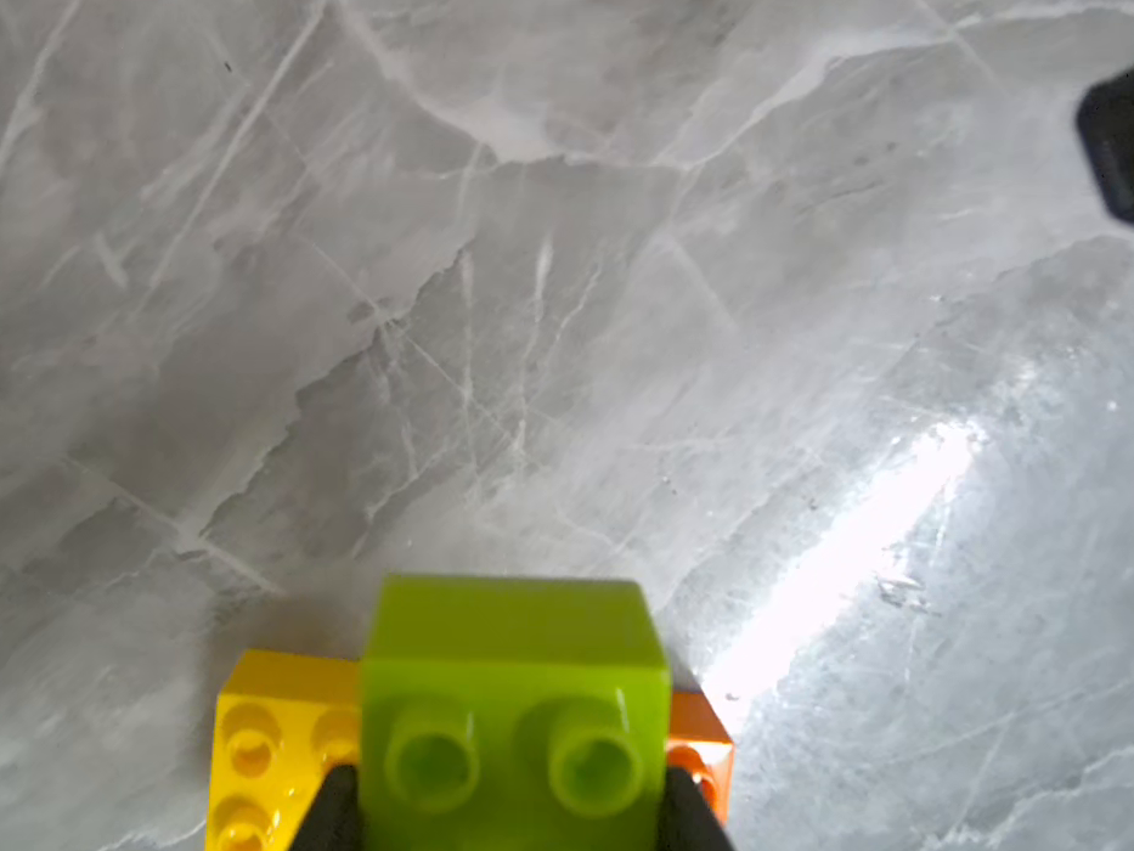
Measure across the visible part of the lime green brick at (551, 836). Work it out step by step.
True size ≈ 2.9 cm
Edges: (365, 834), (653, 838)
Apparent size = √((653 − 365)² + (838 − 834)²) = 288 px
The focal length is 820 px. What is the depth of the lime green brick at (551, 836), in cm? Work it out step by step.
Depth = focal length × true size ÷ apparent size = 820 × 2.9 ÷ 288 = 8.3 cm
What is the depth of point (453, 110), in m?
0.16
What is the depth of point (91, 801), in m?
0.17
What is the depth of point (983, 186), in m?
0.17
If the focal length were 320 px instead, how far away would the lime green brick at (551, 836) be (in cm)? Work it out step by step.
Depth = focal length × true size ÷ apparent size = 320 × 2.9 ÷ 288 = 3.2 cm
